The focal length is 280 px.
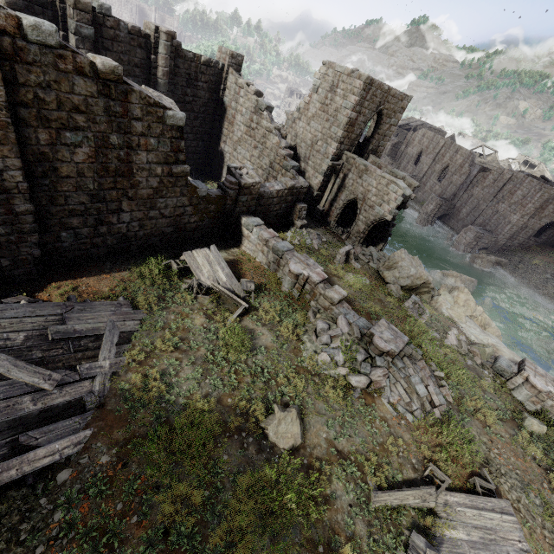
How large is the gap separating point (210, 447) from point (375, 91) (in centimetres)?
2193

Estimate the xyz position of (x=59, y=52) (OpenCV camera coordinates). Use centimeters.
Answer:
(-541, -558, 688)

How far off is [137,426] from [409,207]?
50125mm

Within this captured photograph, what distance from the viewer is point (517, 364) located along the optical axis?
12.8 meters

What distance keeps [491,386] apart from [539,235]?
36.0 metres

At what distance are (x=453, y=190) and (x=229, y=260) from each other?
43.2 metres

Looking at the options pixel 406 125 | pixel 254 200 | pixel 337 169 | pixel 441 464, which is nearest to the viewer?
pixel 441 464

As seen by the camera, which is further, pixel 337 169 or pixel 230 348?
pixel 337 169

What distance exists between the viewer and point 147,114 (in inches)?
358

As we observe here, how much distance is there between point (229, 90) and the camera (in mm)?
19391

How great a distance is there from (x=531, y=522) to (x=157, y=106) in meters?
16.6

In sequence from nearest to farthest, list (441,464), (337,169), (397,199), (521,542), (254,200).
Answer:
(521,542) → (441,464) → (254,200) → (397,199) → (337,169)

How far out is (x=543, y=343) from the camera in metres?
21.8

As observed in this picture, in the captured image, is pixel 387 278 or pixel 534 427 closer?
pixel 534 427

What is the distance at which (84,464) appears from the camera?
19.5 ft

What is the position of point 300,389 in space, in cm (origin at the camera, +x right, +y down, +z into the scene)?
(76, 357, 881)

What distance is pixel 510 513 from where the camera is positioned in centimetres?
699

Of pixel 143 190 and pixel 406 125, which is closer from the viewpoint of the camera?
pixel 143 190

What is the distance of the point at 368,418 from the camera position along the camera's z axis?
8.71 m

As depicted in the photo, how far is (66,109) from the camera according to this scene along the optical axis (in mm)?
7641

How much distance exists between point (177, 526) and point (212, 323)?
224 inches

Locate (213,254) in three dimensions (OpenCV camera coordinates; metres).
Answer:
(-2.80, -0.97, 12.17)

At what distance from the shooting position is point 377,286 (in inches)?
633
